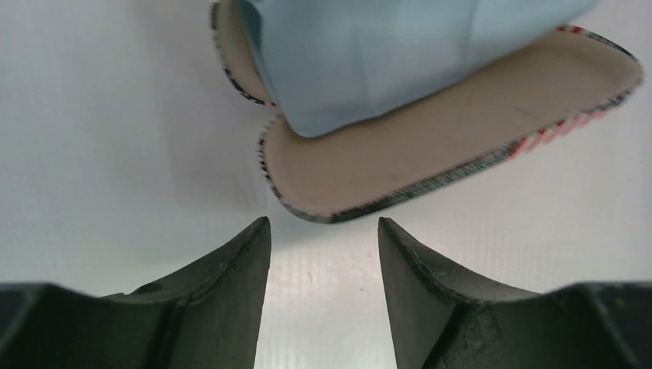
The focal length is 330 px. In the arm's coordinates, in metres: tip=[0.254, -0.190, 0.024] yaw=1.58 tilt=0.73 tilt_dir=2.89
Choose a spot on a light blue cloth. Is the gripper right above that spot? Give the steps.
Light blue cloth: pixel (354, 57)
Where the gripper would land: (317, 216)
Offset right in the image ≈ 0.012 m
Offset up in the image ≈ 0.072 m
Image right, in the arm's axes = (cos(yaw), sin(yaw)) = (cos(1.58), sin(1.58)) = (-0.009, 1.000)
Image up, in the arm's axes = (-sin(yaw), cos(yaw)) = (-1.000, -0.009)
Move = offset right × image right + offset up × image up = 0.012 × (-0.009, 1.000) + 0.072 × (-1.000, -0.009) = (-0.072, 0.011) m
Target = tip + move = (0.254, -0.190) + (-0.072, 0.011) = (0.182, -0.179) m
Distance to move = √((-0.072)² + 0.011²) = 0.073 m
Lined up (within 0.02 m)? 0.073 ≥ 0.02, so no
